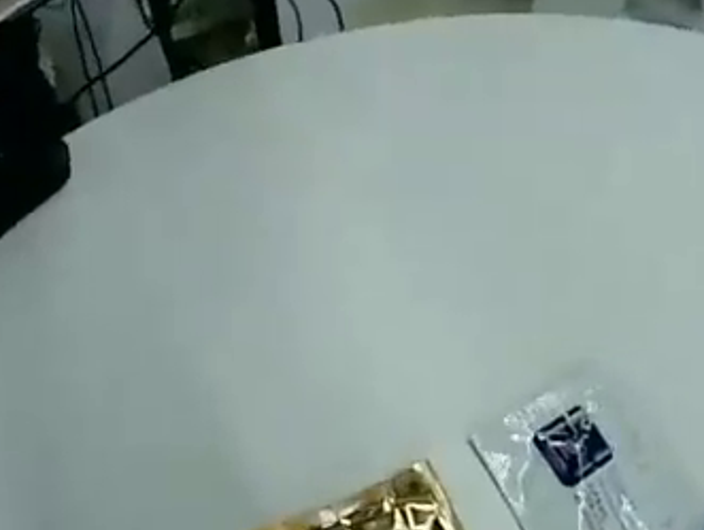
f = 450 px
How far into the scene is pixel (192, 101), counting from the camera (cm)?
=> 29.4 cm
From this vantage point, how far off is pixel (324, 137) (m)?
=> 0.245 m
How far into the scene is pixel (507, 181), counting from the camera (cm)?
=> 21.4 cm
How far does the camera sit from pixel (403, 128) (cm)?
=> 24.7 cm
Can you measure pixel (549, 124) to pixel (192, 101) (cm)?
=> 23.6 cm
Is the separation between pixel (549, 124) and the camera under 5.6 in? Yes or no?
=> No
